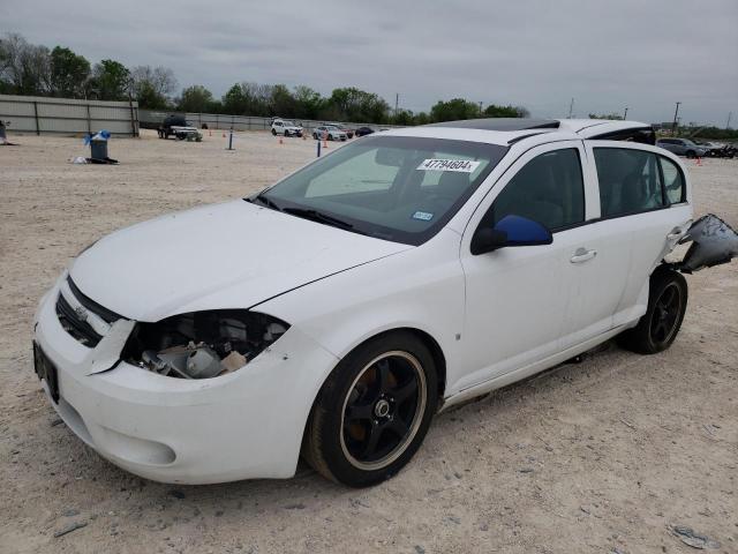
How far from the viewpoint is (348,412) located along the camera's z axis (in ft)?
8.61

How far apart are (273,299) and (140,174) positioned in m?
14.6

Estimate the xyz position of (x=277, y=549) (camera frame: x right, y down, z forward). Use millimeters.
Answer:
(-368, 1094, 2387)

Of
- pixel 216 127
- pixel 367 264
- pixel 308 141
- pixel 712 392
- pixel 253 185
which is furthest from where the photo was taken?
pixel 216 127

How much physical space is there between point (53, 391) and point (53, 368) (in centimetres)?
13

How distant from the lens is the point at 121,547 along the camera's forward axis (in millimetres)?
2352

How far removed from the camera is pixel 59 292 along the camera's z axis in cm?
297

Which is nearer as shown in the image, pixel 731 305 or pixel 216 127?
pixel 731 305

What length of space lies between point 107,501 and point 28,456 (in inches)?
23.6

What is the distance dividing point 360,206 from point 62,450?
199cm

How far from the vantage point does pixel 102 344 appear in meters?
2.37

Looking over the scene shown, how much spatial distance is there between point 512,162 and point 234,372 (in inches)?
74.4

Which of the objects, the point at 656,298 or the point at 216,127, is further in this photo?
the point at 216,127

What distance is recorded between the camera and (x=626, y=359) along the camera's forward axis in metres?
4.57

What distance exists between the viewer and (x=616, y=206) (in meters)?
3.88

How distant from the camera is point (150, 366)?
235 centimetres

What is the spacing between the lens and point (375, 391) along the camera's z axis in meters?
2.71

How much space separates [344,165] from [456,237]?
1388 millimetres

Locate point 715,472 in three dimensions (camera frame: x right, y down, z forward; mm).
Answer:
(1815, 1024, 3117)

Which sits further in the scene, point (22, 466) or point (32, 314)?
point (32, 314)

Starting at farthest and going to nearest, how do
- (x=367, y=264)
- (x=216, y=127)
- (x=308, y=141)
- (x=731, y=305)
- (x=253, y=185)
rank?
(x=216, y=127) → (x=308, y=141) → (x=253, y=185) → (x=731, y=305) → (x=367, y=264)

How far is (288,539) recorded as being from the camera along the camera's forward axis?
8.04 ft

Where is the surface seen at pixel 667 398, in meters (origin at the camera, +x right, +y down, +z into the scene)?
(1.98, 0.81, 3.95)
